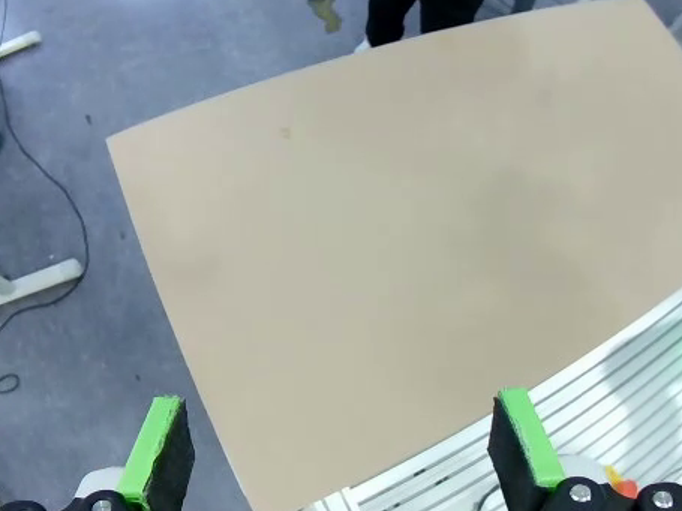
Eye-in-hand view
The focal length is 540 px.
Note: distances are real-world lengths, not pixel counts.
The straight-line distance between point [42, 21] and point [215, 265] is 1.8 meters.
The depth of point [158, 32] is 1.9 meters.
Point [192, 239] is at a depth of 0.7 meters.
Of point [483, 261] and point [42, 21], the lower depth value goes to point [483, 261].
